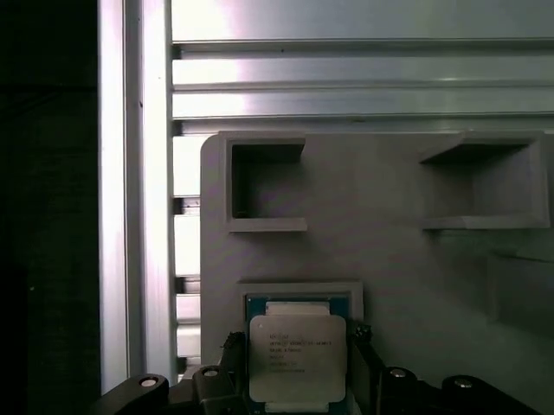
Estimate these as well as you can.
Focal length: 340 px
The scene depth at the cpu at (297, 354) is 15 centimeters.
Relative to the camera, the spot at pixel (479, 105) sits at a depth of 18 centimeters.
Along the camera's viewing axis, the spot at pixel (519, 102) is 18 centimeters out.
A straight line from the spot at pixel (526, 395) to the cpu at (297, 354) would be 12 centimeters long.
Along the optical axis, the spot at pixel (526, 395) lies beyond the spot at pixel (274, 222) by 4 centimeters.
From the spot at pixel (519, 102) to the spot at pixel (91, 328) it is 112 centimeters.
